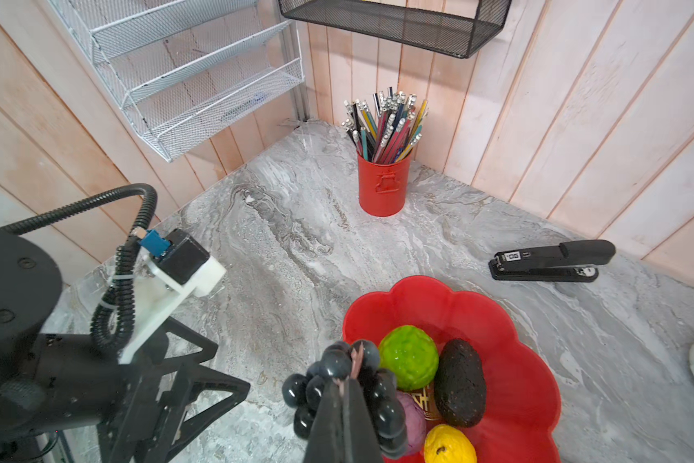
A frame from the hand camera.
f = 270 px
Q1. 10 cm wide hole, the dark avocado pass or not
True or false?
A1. True.

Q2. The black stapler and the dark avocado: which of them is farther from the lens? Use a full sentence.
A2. Seen from the camera, of the black stapler and the dark avocado the further one is the black stapler.

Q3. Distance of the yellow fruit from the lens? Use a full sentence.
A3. In this image, the depth of the yellow fruit is roughly 27.1 cm.

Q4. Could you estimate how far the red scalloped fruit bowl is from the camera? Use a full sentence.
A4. Along the camera's viewing axis, the red scalloped fruit bowl is 32.9 cm out.

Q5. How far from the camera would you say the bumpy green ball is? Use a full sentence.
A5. The distance between the lens and the bumpy green ball is 31.3 cm.

